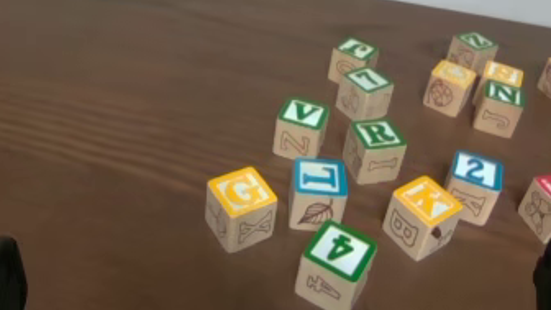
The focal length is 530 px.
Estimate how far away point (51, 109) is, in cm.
38.2
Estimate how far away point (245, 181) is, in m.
0.300
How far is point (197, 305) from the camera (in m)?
0.265
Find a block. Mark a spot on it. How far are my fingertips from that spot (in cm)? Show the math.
Where the fingertips would meet: pixel (270, 269), depth ≈ 9.5 cm
Block: pixel (340, 253), depth ≈ 26.6 cm
Forward = object depth - fingertip depth = 26.6 - 9.5 = 17.1 cm
Right of the fingertips ≈ 3.3 cm
Down from the fingertips ≈ 5.2 cm
Straight-line distance = √(forward² + right² + down²) = √(17.1² + 3.3² + 5.2²) = 18.2 cm
